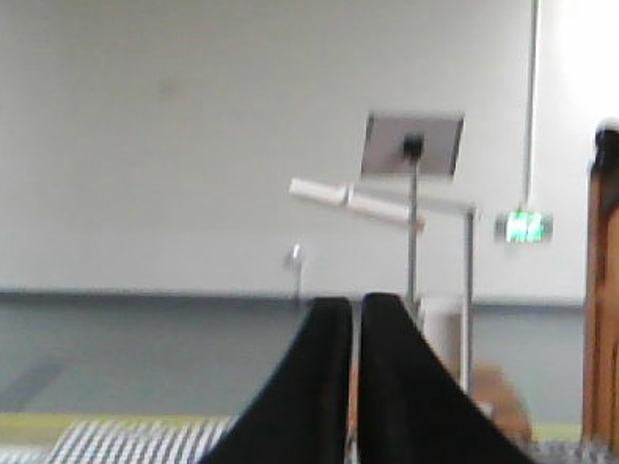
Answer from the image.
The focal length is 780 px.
distance from camera to pixel [618, 318] (metres) = 1.38
distance from camera to pixel [220, 452] (metres) = 0.08
distance from camera to pixel [146, 434] (metres) = 1.40
distance from camera to pixel [80, 463] (metres) = 1.31
distance from camera to pixel [307, 416] (metres) = 0.08
distance from camera to pixel [616, 332] (metres) = 1.39
pixel [489, 422] camera range (metres) = 0.08
Distance (pixel [220, 452], pixel [80, 463]) (metres) = 1.33
